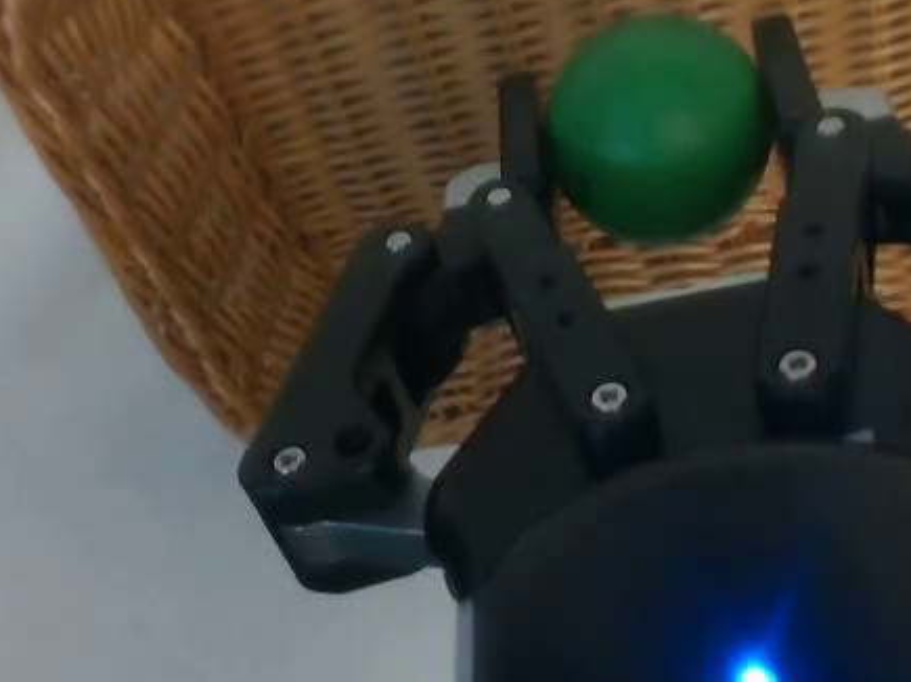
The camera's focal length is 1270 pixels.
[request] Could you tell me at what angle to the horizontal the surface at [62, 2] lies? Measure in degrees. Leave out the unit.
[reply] 67
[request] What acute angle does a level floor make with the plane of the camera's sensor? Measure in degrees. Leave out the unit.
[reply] 42
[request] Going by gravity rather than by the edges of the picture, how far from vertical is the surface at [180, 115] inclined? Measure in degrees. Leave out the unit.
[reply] 21
